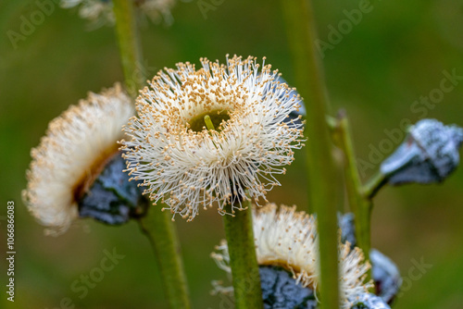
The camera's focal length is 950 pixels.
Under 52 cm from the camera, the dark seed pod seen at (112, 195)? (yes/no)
yes
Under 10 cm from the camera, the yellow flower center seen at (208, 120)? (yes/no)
no
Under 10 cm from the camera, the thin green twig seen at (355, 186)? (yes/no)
no
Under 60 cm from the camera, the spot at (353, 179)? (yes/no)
yes
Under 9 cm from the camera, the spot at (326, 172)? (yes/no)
no
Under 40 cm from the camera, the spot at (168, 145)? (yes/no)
yes
